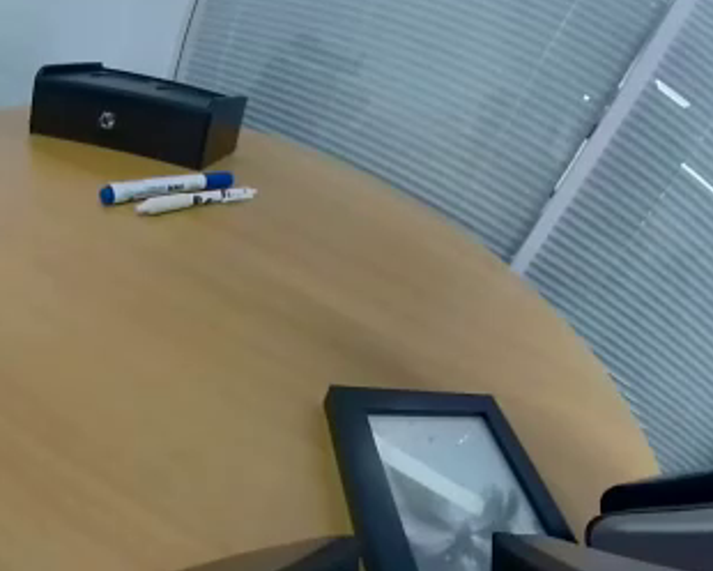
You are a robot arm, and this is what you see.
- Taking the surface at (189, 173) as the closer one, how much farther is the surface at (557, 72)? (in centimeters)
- ~19.0 centimeters
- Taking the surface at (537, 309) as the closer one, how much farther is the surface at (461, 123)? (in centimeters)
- ~24.5 centimeters
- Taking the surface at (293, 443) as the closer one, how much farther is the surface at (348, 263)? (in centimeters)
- ~19.0 centimeters
